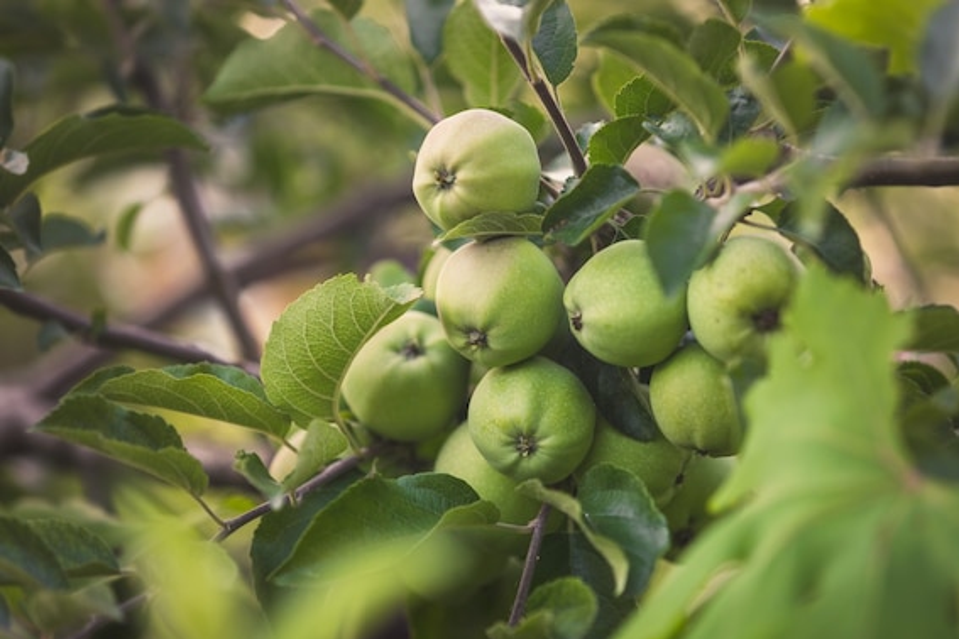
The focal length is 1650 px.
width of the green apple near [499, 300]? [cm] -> 5.0 centimeters
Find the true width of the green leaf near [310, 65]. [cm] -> 4.0 centimeters
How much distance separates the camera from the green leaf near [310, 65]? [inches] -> 32.9 inches
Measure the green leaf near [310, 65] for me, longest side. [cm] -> 10.2 centimeters
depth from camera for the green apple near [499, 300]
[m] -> 0.636 meters
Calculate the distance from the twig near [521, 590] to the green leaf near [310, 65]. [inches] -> 13.0 inches
